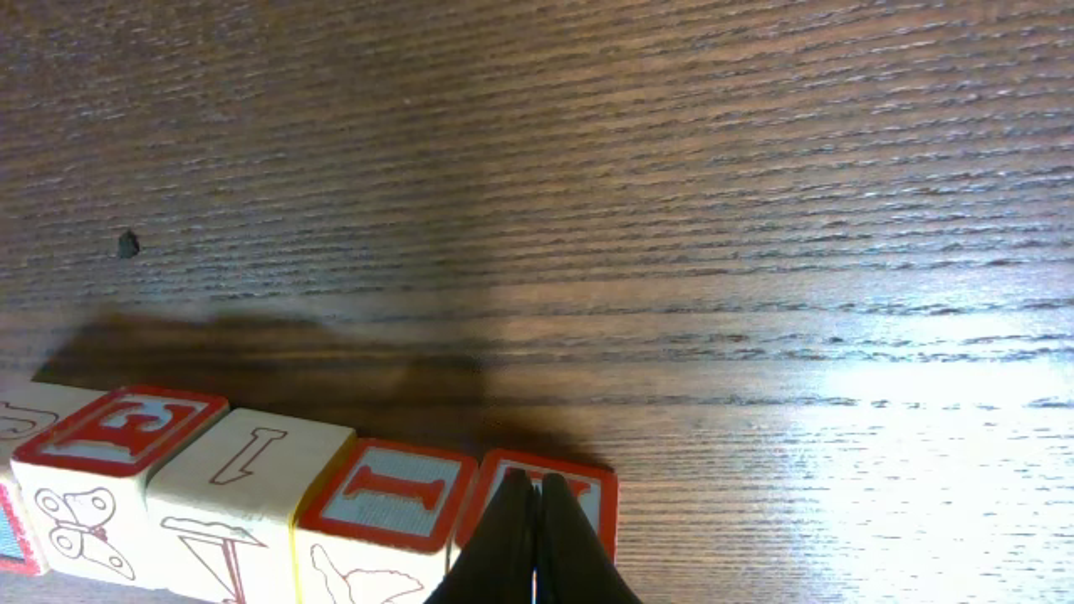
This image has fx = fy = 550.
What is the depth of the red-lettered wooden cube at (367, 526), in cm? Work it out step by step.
Real span: about 2.9 cm
Edge pixels: (301, 515), (447, 539)
Span in the image = sqrt((447 - 301)^2 + (539 - 515)^2) = 148 px
Depth = focal length * real span / span in the image = 550 * 2.9 / 148 = 10.8 cm
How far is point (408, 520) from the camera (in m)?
0.106
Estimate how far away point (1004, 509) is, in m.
0.109
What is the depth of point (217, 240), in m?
0.116
